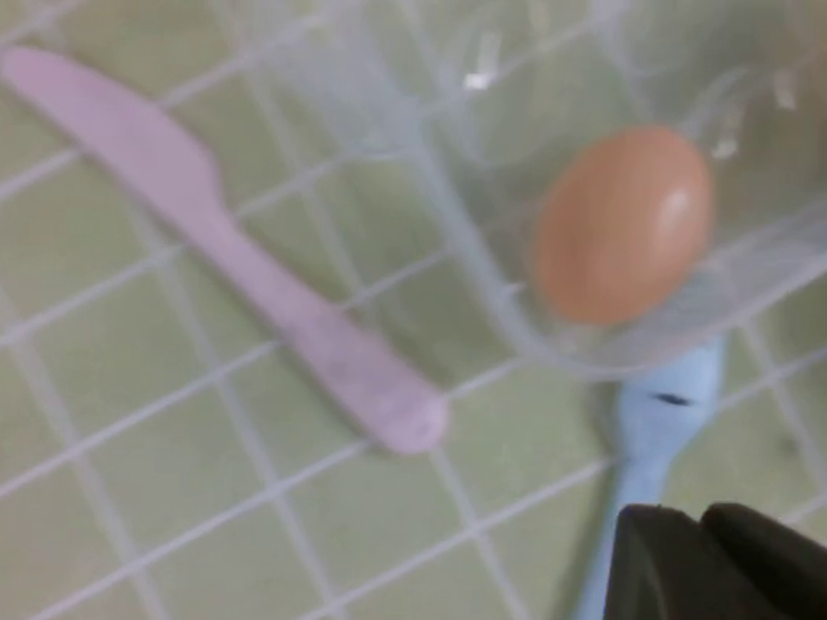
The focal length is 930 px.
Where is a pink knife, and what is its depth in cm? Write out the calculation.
Pixel: (132, 138)
Edge pixels: (36, 49), (439, 438)
Apparent size = sqrt((439 - 36)**2 + (438 - 49)**2) = 560 px
Real size ~ 16.9 cm
Distance = focal length * real size / apparent size = 930 * 16.9 / 560 = 28.1 cm
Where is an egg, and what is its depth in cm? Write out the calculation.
Pixel: (623, 223)
Edge pixels: (551, 310), (694, 146)
Apparent size = sqrt((694 - 551)**2 + (310 - 146)**2) = 218 px
Real size ~ 5.4 cm
Distance = focal length * real size / apparent size = 930 * 5.4 / 218 = 23.0 cm
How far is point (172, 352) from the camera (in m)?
0.28
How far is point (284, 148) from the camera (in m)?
0.28
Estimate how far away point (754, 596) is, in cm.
9.0
